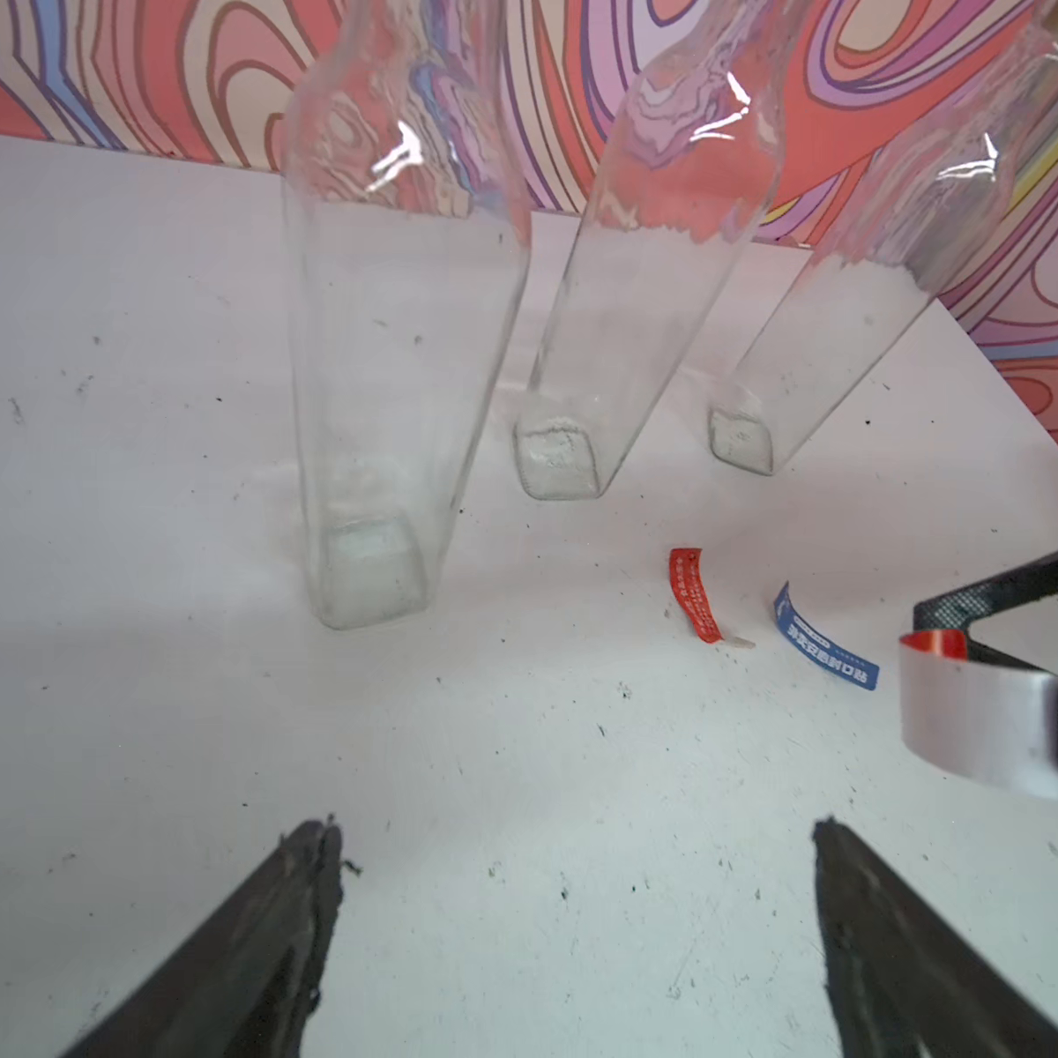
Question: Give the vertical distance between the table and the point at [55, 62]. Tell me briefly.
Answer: It's 3.1 centimetres up.

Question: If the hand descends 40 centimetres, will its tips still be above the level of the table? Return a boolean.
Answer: False

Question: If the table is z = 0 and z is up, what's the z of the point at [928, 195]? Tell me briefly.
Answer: Its height is 18.3 centimetres.

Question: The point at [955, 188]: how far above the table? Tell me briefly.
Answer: It's 19.0 centimetres up.

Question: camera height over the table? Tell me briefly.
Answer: The camera is at 26.8 centimetres.

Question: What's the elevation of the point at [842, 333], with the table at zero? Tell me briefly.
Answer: Its height is 10.9 centimetres.

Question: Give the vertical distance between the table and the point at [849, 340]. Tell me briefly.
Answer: It's 10.9 centimetres up.

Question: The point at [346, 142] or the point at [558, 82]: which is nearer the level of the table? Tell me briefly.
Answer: It's the point at [558, 82].

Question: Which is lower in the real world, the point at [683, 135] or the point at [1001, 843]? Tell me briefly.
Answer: It's the point at [1001, 843].

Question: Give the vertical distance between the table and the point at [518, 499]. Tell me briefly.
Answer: Its height is 0.0 centimetres.

